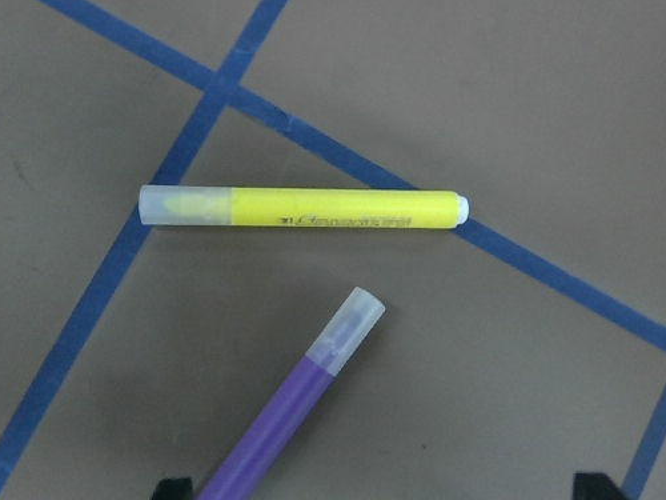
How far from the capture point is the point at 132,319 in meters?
0.24

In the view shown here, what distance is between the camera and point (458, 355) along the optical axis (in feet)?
0.83

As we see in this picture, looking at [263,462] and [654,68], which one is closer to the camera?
[263,462]

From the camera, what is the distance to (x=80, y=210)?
241mm

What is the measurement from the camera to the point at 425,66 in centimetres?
26.7

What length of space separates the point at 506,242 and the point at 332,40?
113mm

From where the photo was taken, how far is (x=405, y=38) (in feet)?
0.88

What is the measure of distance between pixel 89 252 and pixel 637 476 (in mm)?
243

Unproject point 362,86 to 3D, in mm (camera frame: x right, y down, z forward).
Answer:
(13, -69, 262)

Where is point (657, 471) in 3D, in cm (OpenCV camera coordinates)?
(13.8, 9.4, 26.0)

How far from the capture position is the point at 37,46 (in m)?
0.25

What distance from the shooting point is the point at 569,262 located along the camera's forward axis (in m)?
0.27

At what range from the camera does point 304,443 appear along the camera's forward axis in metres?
0.24

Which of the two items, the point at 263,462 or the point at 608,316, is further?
the point at 608,316

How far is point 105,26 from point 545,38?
0.616ft

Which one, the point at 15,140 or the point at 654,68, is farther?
the point at 654,68

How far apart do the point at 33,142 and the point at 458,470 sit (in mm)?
213

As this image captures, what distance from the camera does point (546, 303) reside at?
0.26 m

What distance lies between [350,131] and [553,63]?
3.84 inches

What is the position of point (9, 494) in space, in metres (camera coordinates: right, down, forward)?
(-0.120, 0.090, 0.226)

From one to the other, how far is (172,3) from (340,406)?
178 millimetres
